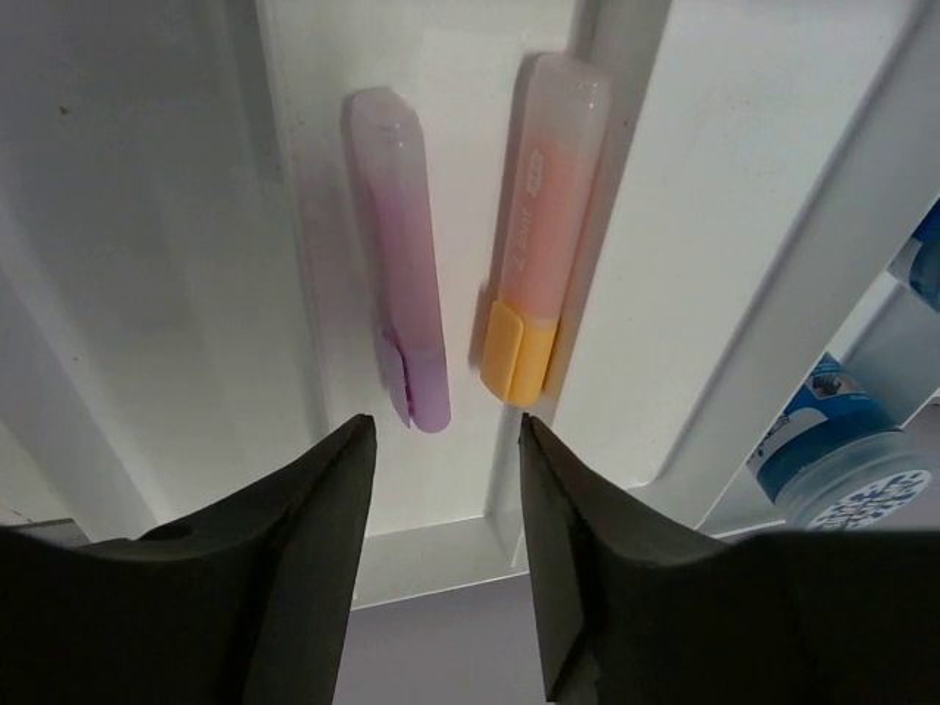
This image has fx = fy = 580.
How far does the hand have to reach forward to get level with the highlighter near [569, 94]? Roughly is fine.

6 centimeters.

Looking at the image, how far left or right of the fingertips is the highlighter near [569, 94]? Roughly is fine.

Right: 3 centimeters.

